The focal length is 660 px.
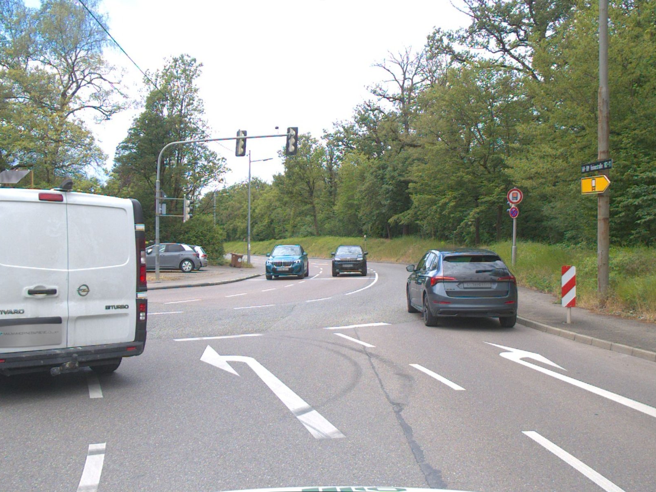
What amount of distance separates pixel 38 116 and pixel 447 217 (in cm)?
2667

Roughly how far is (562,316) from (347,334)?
4.84 metres

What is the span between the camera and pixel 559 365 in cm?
864

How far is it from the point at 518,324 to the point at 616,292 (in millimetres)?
3562

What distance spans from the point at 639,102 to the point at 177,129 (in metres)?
31.2

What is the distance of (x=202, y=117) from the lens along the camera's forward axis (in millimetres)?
48575

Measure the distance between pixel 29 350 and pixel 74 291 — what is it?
0.63 meters

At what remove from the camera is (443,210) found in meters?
43.9

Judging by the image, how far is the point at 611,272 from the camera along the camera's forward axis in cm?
1477

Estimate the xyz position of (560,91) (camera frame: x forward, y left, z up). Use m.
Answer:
(22.57, -7.89, 5.01)

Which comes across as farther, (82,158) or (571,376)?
(82,158)

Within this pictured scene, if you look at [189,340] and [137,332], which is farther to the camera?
[189,340]

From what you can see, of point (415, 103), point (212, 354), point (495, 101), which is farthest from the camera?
point (415, 103)

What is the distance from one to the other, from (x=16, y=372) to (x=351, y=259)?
92.6ft

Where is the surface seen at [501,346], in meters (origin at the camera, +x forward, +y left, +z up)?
(10.26, -2.67, -1.47)

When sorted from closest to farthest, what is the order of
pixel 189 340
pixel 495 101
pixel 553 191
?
pixel 189 340
pixel 553 191
pixel 495 101

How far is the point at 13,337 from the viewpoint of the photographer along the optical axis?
5.91 m

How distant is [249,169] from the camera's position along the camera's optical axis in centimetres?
4841

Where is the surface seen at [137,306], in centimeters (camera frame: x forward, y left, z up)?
(671, 194, -59)

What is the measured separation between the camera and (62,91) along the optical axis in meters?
43.8

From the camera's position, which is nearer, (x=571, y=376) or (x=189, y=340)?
(x=571, y=376)

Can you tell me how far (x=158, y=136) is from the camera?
46254 mm

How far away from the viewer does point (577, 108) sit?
2145 cm
